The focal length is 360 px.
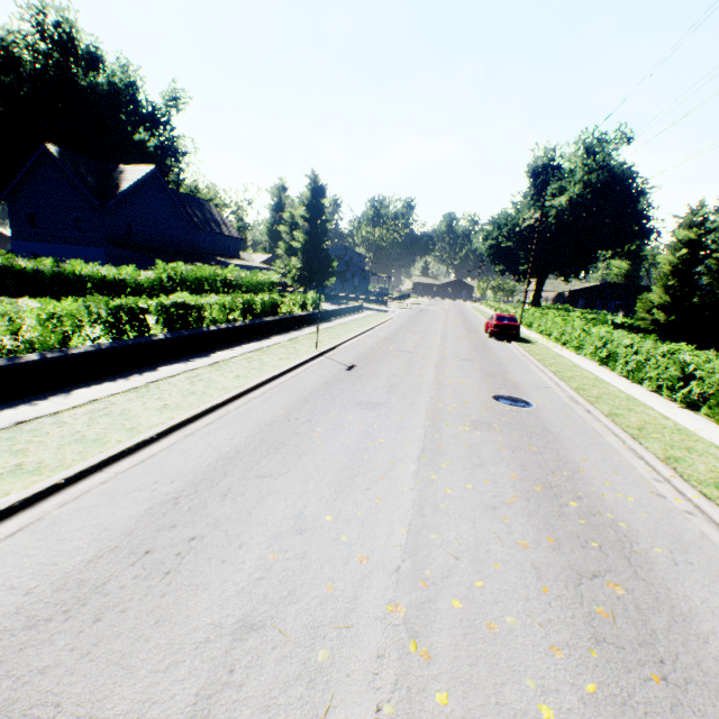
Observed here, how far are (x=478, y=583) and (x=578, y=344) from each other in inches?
785

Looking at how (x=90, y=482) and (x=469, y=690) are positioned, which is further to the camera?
(x=90, y=482)

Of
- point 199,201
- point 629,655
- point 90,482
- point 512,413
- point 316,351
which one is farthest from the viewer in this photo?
point 199,201

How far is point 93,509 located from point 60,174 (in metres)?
37.2

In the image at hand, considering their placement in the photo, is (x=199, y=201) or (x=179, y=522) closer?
(x=179, y=522)

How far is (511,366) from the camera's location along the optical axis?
1547 centimetres

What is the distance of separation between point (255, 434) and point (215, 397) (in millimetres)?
1980

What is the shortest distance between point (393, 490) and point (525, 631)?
2329 millimetres

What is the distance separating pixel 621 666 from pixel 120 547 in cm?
482

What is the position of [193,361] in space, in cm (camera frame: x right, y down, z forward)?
(-503, 5, 1092)

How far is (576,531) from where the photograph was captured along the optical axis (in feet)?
15.6

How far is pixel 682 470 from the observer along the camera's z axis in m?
6.71

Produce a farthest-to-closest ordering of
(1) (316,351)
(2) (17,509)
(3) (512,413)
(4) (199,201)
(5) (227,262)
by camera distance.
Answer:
1. (4) (199,201)
2. (5) (227,262)
3. (1) (316,351)
4. (3) (512,413)
5. (2) (17,509)

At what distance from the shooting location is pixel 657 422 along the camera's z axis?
9375 millimetres

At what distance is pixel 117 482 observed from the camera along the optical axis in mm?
4867

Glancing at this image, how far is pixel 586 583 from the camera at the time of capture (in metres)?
3.90

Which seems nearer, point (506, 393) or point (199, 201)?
point (506, 393)

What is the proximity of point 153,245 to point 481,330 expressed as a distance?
1231 inches

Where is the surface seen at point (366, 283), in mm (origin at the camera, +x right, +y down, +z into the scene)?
(1438, -14937, 70812)

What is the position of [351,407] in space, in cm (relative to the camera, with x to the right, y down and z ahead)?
(-20, 114, 858)

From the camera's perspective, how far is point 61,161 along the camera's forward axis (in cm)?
2867

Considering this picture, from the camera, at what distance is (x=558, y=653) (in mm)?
3094

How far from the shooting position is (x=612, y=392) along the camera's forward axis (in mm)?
12164
